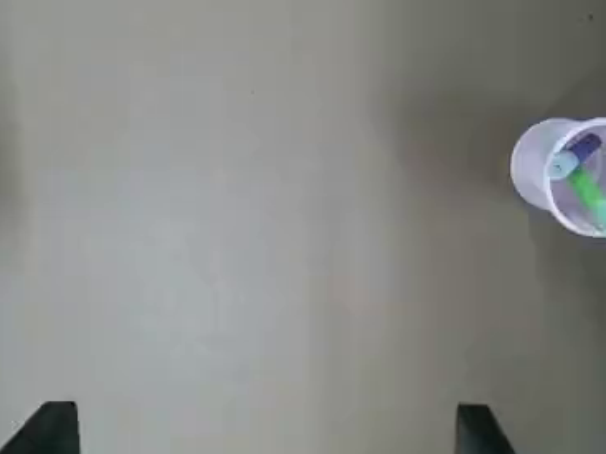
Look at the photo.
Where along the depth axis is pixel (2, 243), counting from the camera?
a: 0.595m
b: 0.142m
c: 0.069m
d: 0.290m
a
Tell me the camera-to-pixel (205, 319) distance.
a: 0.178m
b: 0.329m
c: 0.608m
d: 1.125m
c
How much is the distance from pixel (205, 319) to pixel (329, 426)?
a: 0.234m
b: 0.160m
b
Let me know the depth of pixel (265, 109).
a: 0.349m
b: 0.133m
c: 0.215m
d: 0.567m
d
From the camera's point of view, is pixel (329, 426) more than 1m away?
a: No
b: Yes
a
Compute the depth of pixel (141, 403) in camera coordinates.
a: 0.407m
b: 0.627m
b
